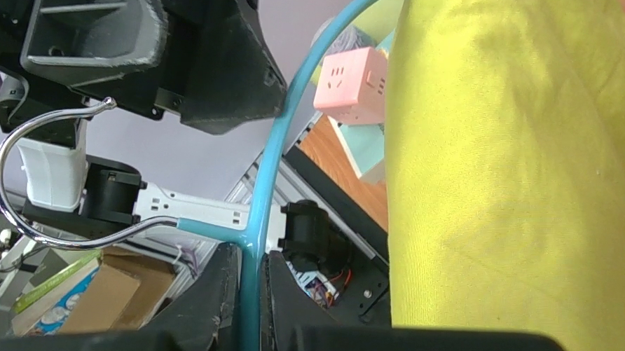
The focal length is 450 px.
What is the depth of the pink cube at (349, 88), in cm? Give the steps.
Real size ≈ 7.5 cm
Edge pixels: (348, 125), (352, 50)
Size in the image = √((352 − 348)² + (125 − 50)²) = 75 px
Depth = focal length × real size ÷ size in the image = 450 × 7.5 ÷ 75 = 45.0 cm
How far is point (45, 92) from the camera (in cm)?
30.6
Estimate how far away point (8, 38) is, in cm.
26.8
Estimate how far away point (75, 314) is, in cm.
88.8
